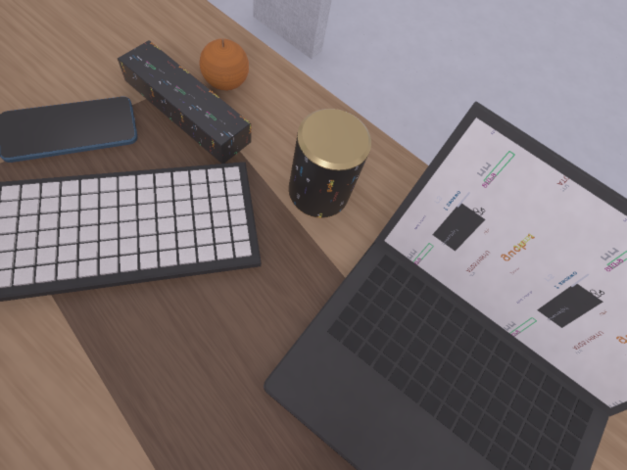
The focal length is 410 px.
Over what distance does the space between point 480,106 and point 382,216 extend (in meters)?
0.19

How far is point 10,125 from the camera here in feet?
1.55

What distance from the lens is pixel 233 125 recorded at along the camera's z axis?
480 millimetres

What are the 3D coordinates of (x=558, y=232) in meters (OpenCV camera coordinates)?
(0.215, -0.002, 0.362)

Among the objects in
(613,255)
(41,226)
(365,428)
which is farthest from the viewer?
(41,226)

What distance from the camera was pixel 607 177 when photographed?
160.9 cm

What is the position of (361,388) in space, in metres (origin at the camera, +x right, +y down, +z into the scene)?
(0.047, 0.149, 0.403)

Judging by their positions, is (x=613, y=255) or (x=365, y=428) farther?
(x=365, y=428)

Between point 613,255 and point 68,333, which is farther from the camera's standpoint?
point 68,333

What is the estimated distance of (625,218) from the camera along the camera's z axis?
0.33 meters

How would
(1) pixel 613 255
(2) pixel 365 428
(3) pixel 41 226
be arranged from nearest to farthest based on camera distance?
1. (1) pixel 613 255
2. (2) pixel 365 428
3. (3) pixel 41 226

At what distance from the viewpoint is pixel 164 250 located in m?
0.43

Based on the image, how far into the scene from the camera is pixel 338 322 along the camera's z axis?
1.397 ft

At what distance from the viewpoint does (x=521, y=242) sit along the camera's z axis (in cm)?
38.4

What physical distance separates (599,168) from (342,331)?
165.9 cm

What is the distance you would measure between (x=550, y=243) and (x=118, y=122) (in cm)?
48.3

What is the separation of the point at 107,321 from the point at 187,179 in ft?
0.56

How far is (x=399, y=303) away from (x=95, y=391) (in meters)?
0.31

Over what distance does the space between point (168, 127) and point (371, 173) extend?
0.26 metres

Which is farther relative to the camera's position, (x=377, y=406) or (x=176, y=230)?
(x=176, y=230)

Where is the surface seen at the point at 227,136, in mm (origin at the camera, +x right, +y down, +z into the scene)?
(-98, -112, 472)

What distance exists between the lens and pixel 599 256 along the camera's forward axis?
35.5cm

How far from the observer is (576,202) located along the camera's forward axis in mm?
343
